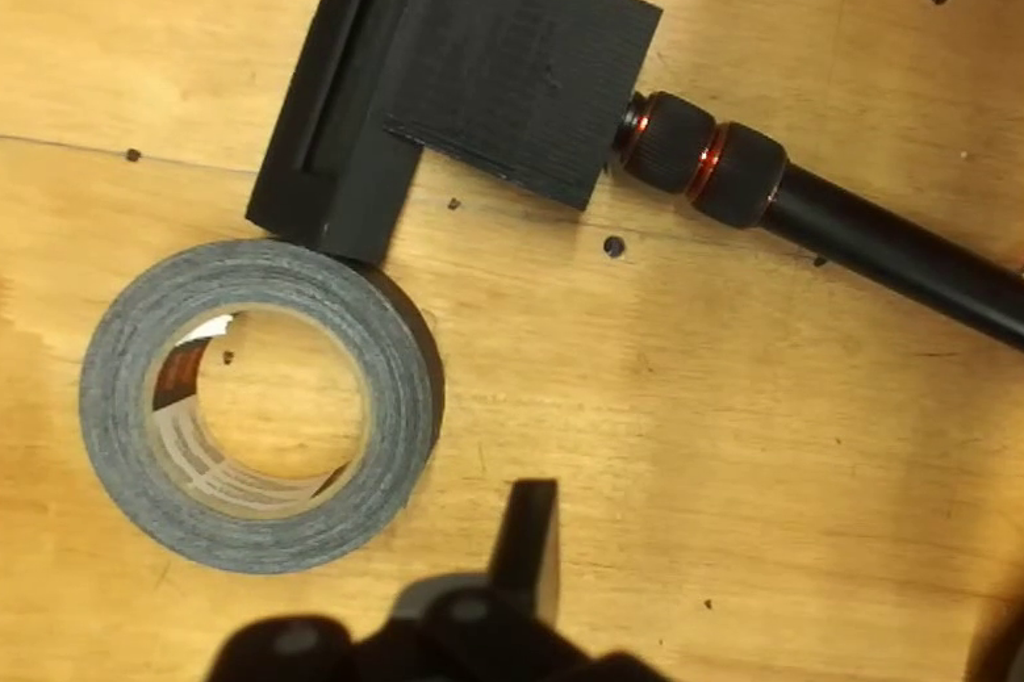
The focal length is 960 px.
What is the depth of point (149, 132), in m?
0.385
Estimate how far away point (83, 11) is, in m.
0.375
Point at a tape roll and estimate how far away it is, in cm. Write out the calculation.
Pixel: (251, 522)
Endpoints: (85, 355), (428, 458)
Apparent size = sqrt((428 - 85)^2 + (458 - 355)^2) = 358 px
True size: about 12.8 cm
Distance from the camera = focal length * true size / apparent size = 960 * 12.8 / 358 = 34.3 cm
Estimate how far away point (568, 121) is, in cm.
35.7
